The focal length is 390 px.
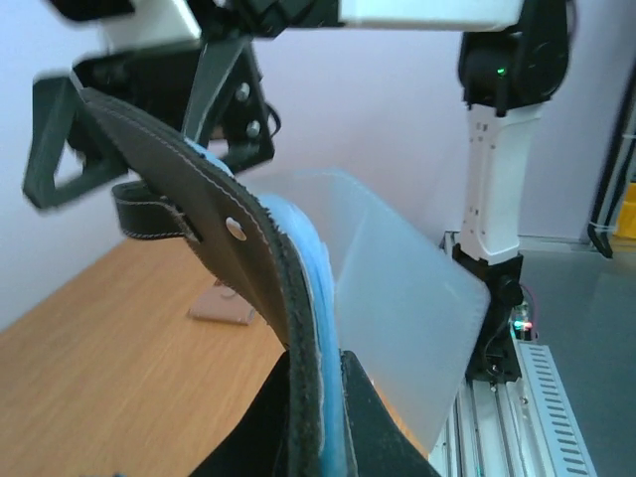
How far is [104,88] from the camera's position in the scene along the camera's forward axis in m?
0.22

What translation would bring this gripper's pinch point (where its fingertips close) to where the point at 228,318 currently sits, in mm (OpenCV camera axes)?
(-142, 101, 538)

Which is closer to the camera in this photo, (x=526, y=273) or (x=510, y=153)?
(x=510, y=153)

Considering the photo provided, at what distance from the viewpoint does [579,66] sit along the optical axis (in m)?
0.66

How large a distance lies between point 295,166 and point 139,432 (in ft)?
1.91

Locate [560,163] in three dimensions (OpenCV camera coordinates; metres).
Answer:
(0.472, -0.138, 0.739)

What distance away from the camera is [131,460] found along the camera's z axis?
17.38 inches

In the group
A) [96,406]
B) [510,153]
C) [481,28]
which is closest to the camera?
[481,28]

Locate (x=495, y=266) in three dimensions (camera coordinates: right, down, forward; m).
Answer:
(0.227, 0.039, 0.488)

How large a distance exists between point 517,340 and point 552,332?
0.06 meters

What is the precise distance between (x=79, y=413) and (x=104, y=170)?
0.43 meters

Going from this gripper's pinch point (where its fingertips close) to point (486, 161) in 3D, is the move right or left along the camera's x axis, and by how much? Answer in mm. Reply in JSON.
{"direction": "right", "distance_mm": 191}

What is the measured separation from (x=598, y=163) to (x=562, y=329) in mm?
350

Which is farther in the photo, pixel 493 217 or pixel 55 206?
pixel 493 217

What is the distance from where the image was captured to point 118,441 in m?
0.46

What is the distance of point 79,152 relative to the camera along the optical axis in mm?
224

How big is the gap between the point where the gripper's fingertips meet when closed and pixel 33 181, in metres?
0.16

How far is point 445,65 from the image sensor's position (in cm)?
70.7

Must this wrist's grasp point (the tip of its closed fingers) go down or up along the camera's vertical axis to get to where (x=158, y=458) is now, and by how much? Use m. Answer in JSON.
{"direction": "down", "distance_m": 0.222}

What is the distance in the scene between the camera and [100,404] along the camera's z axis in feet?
1.68

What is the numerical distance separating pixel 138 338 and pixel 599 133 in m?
0.88

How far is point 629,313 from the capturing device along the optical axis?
0.61 m

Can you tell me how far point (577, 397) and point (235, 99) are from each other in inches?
21.14

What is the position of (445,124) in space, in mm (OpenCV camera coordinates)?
(255, -216, 756)

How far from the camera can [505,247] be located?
1.582 feet

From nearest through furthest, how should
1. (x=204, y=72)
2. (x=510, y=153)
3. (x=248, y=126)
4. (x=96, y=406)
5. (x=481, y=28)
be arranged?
(x=204, y=72) → (x=248, y=126) → (x=481, y=28) → (x=510, y=153) → (x=96, y=406)

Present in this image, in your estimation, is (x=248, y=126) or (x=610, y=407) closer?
(x=248, y=126)
